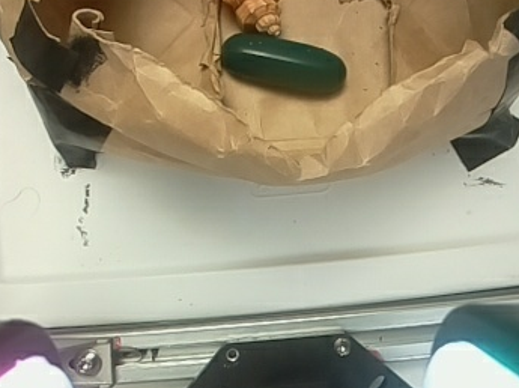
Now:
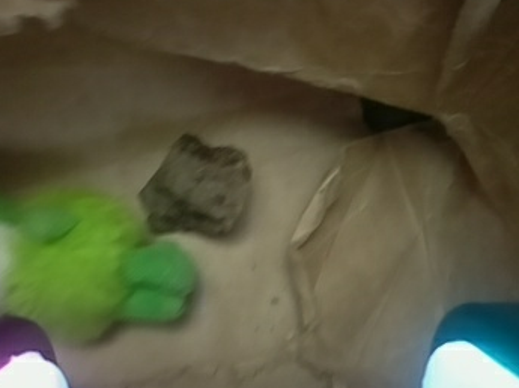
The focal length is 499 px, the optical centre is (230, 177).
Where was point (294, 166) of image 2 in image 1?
out of view
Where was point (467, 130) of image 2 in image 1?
out of view
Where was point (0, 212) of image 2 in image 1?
out of view
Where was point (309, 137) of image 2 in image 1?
out of view
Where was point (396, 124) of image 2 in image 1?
out of view
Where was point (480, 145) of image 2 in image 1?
out of view
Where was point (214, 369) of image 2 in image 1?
out of view
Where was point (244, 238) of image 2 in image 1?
out of view
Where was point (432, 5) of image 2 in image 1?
out of view
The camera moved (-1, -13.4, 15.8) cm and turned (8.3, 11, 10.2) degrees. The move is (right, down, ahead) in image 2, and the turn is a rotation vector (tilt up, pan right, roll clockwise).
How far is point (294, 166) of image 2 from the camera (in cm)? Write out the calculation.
Same point in image 1: out of view, so can't triangulate
Depth by eye ~ 17.8 cm
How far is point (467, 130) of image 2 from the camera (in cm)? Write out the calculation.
Same point in image 1: out of view, so can't triangulate
Depth by eye ~ 13.7 cm
